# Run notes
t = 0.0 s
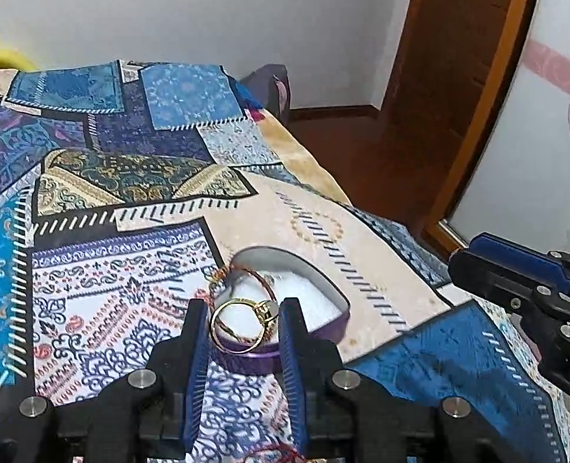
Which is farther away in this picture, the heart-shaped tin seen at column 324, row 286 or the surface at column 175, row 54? surface at column 175, row 54
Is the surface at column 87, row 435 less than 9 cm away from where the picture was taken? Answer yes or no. Yes.
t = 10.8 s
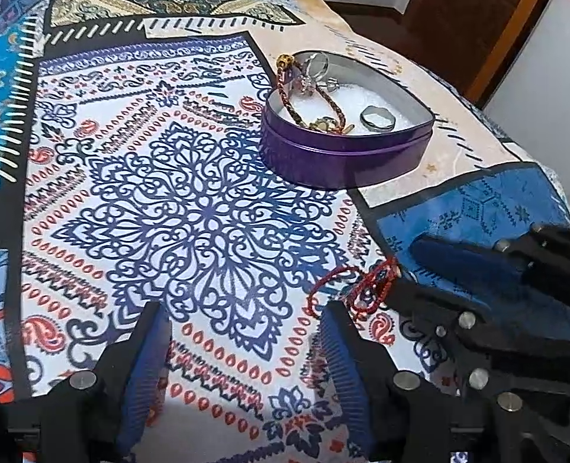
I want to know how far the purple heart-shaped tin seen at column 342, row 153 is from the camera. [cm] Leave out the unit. 17.6
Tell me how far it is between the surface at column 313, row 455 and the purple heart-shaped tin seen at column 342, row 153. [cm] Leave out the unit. 13.5
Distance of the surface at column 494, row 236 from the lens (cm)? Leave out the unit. 18.9
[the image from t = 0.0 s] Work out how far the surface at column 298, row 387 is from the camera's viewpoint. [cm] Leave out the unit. 8.1
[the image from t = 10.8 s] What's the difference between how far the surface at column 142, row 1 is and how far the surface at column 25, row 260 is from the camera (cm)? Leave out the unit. 13.6
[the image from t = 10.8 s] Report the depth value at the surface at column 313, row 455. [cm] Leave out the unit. 11.3
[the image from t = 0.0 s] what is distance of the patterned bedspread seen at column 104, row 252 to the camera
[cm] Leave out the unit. 29.5
